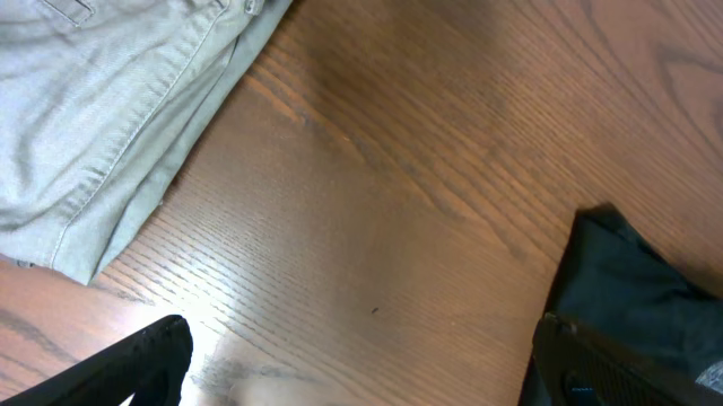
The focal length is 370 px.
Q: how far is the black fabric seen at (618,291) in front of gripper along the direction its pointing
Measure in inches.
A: 8.8
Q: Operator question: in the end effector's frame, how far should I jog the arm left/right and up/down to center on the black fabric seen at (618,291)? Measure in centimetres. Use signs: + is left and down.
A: (-25.9, 17.1)
